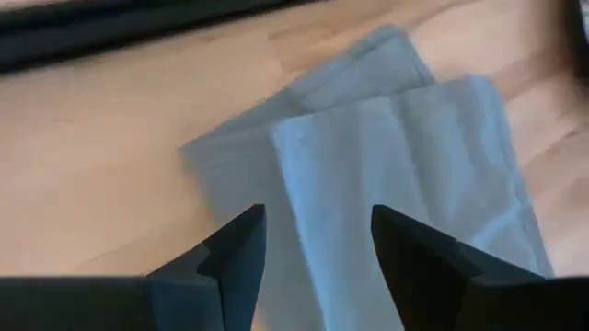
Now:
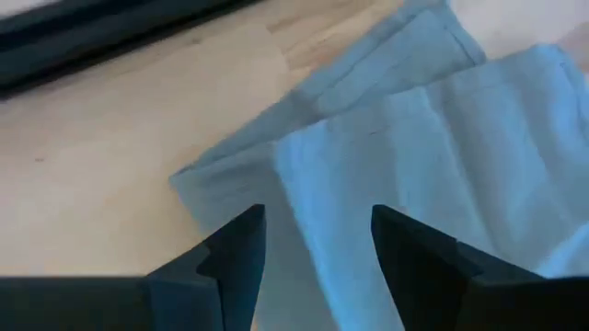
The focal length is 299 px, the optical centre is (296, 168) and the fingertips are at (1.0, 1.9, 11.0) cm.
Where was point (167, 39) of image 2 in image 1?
[187, 34]
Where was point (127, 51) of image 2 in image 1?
[150, 40]
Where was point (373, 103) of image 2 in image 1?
[348, 106]
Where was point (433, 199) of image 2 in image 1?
[390, 185]
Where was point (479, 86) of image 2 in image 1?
[429, 103]
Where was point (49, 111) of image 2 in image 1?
[76, 82]
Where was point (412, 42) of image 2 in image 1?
[381, 61]
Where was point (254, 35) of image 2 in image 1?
[257, 41]
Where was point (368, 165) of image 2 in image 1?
[342, 154]
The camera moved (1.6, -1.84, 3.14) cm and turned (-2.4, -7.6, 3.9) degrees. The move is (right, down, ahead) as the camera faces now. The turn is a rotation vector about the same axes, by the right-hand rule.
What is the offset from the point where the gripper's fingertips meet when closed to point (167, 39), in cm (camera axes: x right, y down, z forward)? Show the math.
Match in image 1: (187, 34)
Lens distortion: small
Corrected for the turn = (187, 34) rotated by (2.4, 7.6, -3.9) degrees = (220, 31)
Disparity in x = 220 - 167 = 53 px
Pixels from centre = 220 - 296 = -76 px
Depth = (focal length * move right - pixels from centre * move ahead) / disparity = (299 * 1.6 - (-76) * 3.14) / 53 = (478.4 - (-238.64)) / 53 = 717.04 / 53 = 13.5 cm
Right of the camera = (x - centre x) * depth / focal length = (167 - 296) * 13.5 / 299 = -5.8 cm
Down from the camera = (y - centre y) * depth / focal length = (39 - 168) * 13.5 / 299 = -5.8 cm
From the fingertips = (right, down, depth) - fingertips = (-5.8, -5.8, 13.5) - (1.0, 1.9, 11.0) = (-6.8, -7.7, 2.5) cm
Between the fingers? no
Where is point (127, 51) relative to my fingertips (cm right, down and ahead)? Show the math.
Match in image 1: (150, 40)
Lens distortion: small
Corrected for the turn = (150, 40) rotated by (2.4, 7.6, -3.9) degrees = (186, 41)
Disparity in x = 186 - 127 = 59 px
Pixels from centre = 186 - 296 = -110 px
Depth = (focal length * move right - pixels from centre * move ahead) / disparity = (299 * 1.6 - (-110) * 3.14) / 59 = (478.4 - (-345.4)) / 59 = 823.8 / 59 = 14.0 cm
Right of the camera ≈ -8.1 cm
Down from the camera ≈ -5.5 cm
From the fingertips = (right, down, depth) - fingertips = (-8.1, -5.5, 14.0) - (1.0, 1.9, 11.0) = (-9.1, -7.4, 3.0) cm
Between the fingers? no
